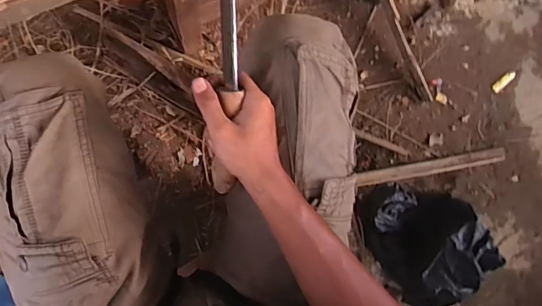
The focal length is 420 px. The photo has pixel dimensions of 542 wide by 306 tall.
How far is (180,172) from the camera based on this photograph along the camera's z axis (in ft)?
2.76

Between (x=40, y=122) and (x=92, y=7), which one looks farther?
(x=92, y=7)

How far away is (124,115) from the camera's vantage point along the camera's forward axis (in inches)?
32.85

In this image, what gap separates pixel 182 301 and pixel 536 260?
0.79 metres

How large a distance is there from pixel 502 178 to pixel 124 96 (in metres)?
0.80

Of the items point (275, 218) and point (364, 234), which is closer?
point (275, 218)

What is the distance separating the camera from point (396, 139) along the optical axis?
3.009ft

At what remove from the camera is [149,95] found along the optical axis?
0.83m

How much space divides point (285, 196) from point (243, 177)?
4.7 centimetres

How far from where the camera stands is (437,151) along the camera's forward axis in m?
0.92

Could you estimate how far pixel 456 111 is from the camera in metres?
0.93

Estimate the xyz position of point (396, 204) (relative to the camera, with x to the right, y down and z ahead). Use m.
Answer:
(0.255, 0.106, 0.874)

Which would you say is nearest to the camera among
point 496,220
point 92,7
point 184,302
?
point 184,302

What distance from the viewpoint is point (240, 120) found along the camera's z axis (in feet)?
1.40

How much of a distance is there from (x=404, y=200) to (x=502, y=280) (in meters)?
0.28

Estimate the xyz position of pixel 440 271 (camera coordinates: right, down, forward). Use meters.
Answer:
(0.313, 0.221, 0.799)

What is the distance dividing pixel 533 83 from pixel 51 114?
37.25 inches

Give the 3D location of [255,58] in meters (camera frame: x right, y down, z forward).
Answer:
(-0.018, -0.108, 0.489)

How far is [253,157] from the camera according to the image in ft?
1.37

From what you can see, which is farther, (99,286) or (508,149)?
(508,149)

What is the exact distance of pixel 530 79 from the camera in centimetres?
94.1

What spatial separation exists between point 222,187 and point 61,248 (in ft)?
0.60

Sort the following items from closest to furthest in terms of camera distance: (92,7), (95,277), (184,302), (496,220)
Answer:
(95,277)
(184,302)
(92,7)
(496,220)
